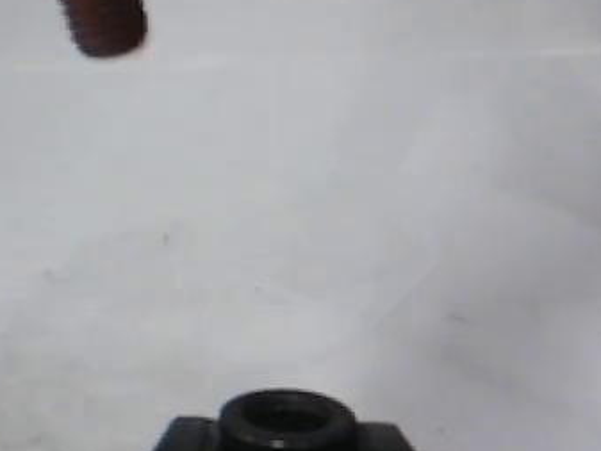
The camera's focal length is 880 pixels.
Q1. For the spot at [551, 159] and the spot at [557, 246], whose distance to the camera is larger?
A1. spot at [551, 159]

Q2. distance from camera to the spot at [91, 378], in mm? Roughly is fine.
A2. 405

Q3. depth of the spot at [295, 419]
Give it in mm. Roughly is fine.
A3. 115

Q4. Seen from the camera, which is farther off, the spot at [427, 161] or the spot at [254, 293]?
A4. spot at [427, 161]

